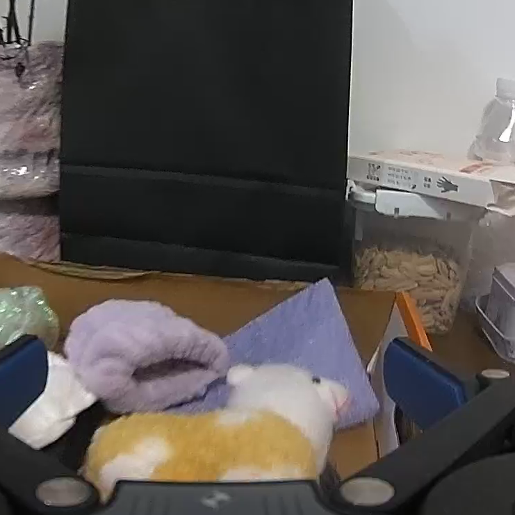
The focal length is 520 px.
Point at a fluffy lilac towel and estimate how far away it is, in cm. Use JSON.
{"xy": [137, 355], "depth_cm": 27.1}
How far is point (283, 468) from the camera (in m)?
0.180
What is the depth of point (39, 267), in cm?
38.3
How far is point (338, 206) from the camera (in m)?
0.390
